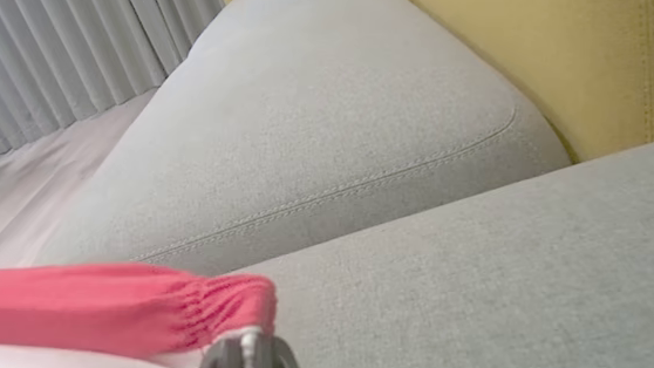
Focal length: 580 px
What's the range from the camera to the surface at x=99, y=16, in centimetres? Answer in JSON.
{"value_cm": 359.0}
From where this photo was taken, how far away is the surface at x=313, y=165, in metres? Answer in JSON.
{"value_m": 0.542}
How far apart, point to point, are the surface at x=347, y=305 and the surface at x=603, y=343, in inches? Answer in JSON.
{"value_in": 4.2}
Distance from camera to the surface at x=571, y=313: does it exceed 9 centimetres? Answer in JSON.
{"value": true}
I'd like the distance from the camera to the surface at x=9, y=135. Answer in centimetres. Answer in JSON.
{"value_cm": 381.3}
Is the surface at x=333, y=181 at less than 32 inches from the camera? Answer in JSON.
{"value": true}
